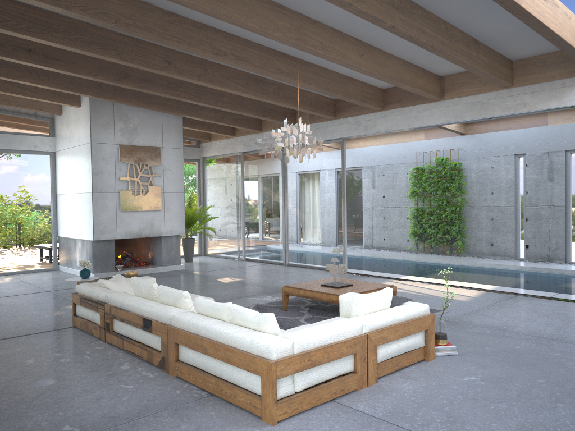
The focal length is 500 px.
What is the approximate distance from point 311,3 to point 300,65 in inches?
74.7

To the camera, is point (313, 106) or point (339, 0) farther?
point (313, 106)

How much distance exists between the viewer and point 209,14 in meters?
5.33

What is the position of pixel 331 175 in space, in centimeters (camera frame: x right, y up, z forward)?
(91, 83, 1040)

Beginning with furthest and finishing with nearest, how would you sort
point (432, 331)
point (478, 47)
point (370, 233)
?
point (370, 233), point (478, 47), point (432, 331)

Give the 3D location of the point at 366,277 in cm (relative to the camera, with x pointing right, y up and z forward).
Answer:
(151, -119, 951)

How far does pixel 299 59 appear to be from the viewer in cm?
771

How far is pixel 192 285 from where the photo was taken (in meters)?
8.92

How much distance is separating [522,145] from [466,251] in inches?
115

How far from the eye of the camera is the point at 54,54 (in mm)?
7517

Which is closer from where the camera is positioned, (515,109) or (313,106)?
(515,109)

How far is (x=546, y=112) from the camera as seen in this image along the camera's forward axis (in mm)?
11206

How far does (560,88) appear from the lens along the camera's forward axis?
6.95m

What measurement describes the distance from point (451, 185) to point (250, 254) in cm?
539

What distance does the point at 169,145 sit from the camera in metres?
10.8

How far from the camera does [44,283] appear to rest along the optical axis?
31.0ft

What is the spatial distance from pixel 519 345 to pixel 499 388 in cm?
130

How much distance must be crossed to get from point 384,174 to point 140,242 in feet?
23.2

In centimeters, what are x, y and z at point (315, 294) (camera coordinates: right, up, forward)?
(35, -98, 620)

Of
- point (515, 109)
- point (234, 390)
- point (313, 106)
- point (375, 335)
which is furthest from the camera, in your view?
point (313, 106)

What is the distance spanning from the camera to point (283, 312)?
6548 mm

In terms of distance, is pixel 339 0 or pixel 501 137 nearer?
pixel 339 0

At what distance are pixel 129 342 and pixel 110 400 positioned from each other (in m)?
1.16
